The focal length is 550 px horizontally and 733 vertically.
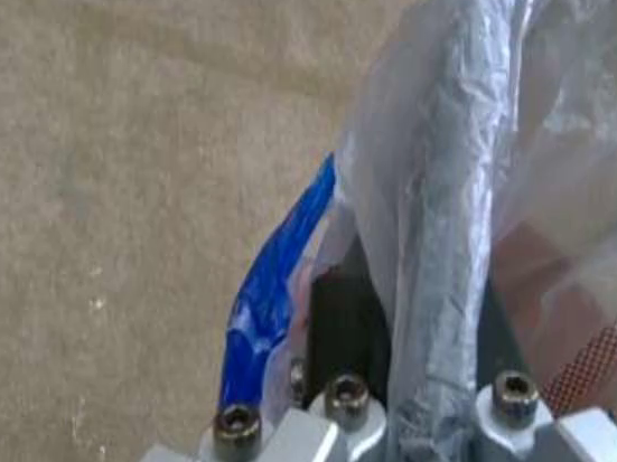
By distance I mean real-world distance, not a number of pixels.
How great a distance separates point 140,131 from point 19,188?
13.9 centimetres

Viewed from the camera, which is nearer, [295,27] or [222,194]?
[222,194]

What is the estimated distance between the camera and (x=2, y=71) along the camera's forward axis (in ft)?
2.021

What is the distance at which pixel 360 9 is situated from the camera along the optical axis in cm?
95.8

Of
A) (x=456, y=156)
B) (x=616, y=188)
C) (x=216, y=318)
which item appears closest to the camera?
(x=456, y=156)

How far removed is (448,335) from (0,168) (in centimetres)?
57.1

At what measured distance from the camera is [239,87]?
745 mm

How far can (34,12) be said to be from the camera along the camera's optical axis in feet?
2.209

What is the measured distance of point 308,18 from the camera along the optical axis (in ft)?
2.904

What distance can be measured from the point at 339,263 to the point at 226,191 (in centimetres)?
53.4

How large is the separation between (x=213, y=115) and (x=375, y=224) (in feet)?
1.987

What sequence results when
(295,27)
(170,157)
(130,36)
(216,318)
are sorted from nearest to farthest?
(216,318) < (170,157) < (130,36) < (295,27)

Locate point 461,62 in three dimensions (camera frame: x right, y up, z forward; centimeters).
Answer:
(3.0, 2.5, 10.6)

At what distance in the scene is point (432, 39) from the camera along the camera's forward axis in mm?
112

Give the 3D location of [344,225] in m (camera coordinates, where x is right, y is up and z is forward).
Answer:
(0.009, 0.001, 0.129)

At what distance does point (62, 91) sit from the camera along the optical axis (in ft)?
2.074

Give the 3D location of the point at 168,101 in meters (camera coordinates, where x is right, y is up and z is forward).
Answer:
(-0.169, 0.118, 0.685)

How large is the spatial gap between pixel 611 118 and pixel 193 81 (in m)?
0.624

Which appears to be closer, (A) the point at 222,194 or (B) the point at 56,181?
(B) the point at 56,181

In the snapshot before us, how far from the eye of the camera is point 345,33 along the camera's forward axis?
0.905m

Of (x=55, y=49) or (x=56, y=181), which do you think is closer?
(x=56, y=181)

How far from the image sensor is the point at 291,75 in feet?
2.619

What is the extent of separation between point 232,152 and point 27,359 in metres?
0.296
